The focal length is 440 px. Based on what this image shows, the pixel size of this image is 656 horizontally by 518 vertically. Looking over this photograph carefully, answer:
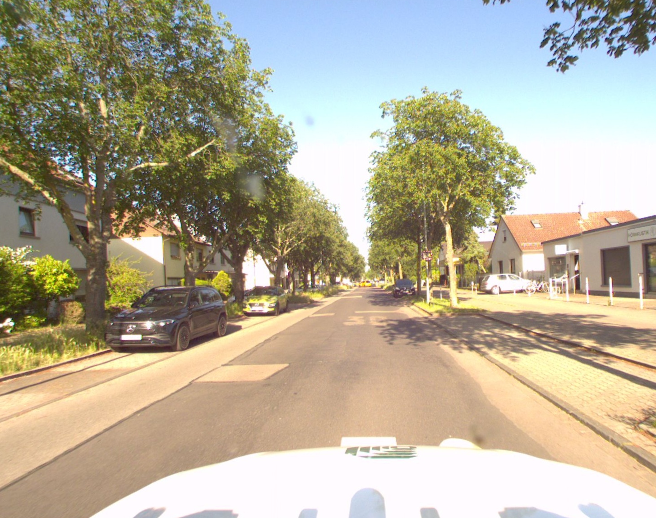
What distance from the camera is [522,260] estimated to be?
1299 inches

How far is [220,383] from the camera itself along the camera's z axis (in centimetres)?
700

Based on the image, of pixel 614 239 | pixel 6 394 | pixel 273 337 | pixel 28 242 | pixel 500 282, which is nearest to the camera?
pixel 6 394

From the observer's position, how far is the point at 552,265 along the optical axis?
28531 millimetres

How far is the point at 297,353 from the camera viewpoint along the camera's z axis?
9429 mm

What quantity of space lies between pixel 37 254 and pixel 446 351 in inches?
861

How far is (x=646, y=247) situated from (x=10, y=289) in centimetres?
2580

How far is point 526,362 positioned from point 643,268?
593 inches

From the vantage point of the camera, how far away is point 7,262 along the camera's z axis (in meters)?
18.5

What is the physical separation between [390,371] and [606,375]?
3282 mm

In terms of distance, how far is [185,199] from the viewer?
22.9 m

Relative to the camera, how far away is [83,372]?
9.32 metres

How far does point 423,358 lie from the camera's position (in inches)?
334

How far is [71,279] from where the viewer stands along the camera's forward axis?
2048 cm

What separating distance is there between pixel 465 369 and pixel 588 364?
201cm

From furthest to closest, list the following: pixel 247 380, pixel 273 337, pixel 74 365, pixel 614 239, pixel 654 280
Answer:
pixel 614 239 → pixel 654 280 → pixel 273 337 → pixel 74 365 → pixel 247 380

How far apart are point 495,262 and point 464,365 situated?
117 ft

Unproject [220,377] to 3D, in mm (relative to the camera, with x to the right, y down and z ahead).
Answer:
(-1767, 1978, 7559)

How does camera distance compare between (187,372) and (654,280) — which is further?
(654,280)

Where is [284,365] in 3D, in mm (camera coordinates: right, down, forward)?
(-746, 1954, 8152)

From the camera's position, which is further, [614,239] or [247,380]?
[614,239]

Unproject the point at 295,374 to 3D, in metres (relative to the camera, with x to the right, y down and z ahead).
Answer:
(-0.49, 1.88, 7.18)

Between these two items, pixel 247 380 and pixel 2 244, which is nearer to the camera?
pixel 247 380
